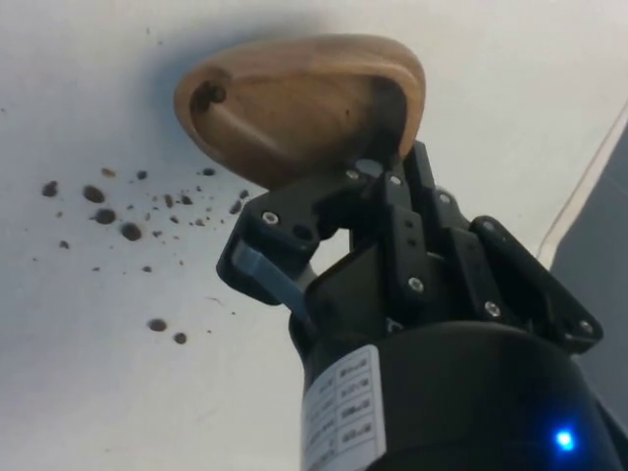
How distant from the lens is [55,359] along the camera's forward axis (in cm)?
34.9

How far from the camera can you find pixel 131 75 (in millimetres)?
246

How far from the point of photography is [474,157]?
366mm

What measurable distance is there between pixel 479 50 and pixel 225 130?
0.492 feet

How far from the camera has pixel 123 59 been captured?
240mm

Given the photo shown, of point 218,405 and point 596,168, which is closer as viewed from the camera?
point 596,168

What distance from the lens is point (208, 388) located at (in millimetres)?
432

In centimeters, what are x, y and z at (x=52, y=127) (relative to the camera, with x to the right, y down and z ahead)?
(-10.9, -4.9, 24.9)

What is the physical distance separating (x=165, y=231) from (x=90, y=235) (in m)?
0.04

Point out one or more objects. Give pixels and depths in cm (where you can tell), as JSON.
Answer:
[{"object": "cup", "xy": [299, 102]}, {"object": "spilled beans", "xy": [108, 210], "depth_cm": 29.0}]

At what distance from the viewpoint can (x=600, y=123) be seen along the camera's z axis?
0.39m

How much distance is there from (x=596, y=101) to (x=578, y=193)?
8.5cm

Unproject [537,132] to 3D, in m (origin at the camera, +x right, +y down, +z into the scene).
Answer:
(0.137, -0.070, 0.372)

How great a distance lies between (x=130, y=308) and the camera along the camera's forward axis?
0.34 metres

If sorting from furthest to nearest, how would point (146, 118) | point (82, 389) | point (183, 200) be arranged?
point (82, 389) → point (183, 200) → point (146, 118)

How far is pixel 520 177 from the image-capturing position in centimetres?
39.8

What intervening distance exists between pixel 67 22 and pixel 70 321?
0.563 feet

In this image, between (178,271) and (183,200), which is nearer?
(183,200)
